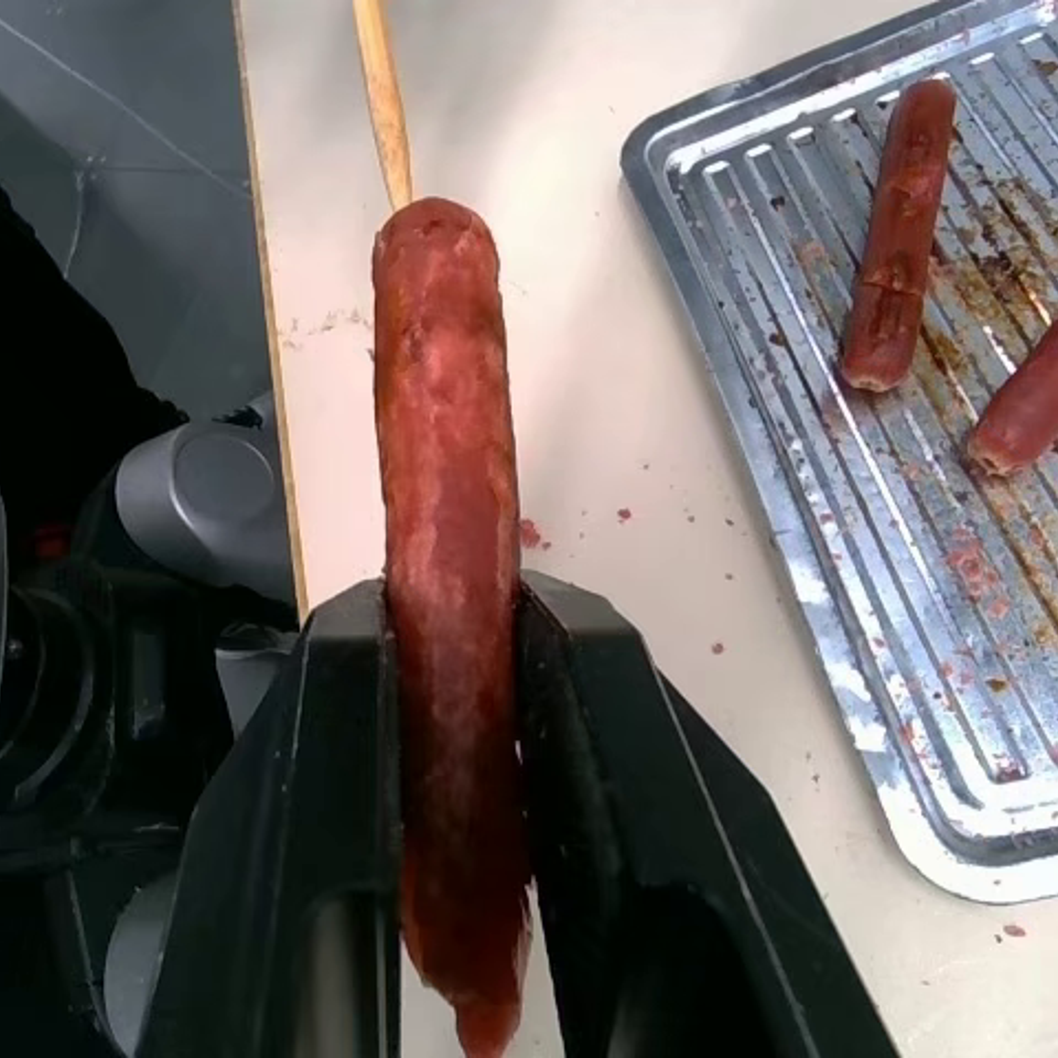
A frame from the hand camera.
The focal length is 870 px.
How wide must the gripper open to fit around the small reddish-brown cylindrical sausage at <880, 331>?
about 1.6cm
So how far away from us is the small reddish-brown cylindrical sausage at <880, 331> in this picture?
about 21.9cm
